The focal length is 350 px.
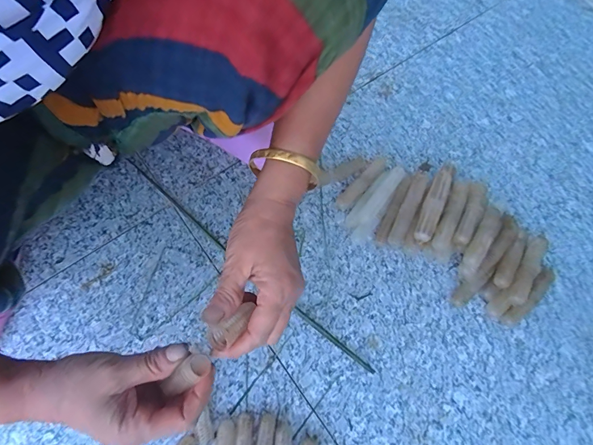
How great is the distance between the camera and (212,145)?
492 millimetres

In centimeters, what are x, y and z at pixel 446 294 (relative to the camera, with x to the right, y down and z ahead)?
(18.5, 9.0, 45.5)

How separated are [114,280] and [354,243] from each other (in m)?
0.304

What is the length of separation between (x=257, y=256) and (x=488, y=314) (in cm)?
33.7

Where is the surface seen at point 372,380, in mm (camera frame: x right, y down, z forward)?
(85, 180, 410)

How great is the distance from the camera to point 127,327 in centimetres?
40.1

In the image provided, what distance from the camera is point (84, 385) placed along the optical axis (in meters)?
0.230

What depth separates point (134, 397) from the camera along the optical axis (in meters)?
0.241

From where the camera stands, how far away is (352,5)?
15.8 centimetres

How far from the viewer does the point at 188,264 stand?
1.417 ft

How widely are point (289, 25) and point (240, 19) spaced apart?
0.021 meters

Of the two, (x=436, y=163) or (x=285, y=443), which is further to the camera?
(x=436, y=163)

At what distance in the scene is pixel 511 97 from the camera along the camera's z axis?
579mm

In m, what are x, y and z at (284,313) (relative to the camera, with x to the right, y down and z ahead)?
(-0.010, 0.068, 0.266)

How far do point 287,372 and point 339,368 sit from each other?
0.198ft

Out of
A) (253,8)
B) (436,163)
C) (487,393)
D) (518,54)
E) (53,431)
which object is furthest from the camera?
(518,54)

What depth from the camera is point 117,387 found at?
0.234 m

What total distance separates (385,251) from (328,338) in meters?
0.135

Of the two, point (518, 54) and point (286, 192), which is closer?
point (286, 192)

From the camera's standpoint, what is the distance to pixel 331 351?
0.416 metres

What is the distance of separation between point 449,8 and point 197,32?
0.632m

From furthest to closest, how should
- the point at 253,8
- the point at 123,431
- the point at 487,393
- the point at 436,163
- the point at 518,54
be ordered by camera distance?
the point at 518,54 → the point at 436,163 → the point at 487,393 → the point at 123,431 → the point at 253,8
